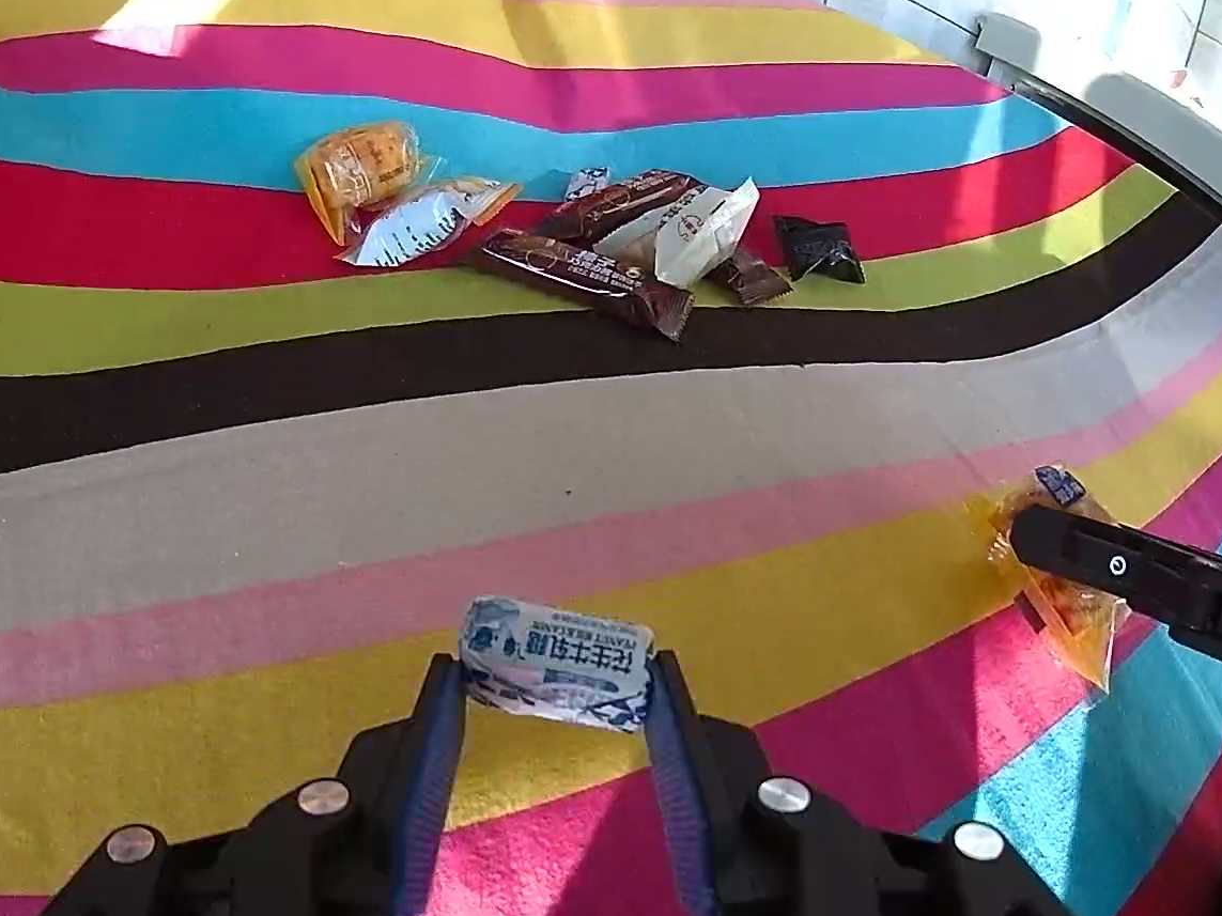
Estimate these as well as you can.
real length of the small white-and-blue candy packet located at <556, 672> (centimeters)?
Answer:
3.4 cm
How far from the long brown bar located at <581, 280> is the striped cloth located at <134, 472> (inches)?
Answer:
7.0 in
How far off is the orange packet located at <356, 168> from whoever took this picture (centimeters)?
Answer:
24.9 cm
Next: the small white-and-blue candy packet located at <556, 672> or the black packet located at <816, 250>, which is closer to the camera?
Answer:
the small white-and-blue candy packet
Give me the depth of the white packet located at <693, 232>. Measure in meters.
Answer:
0.247 m
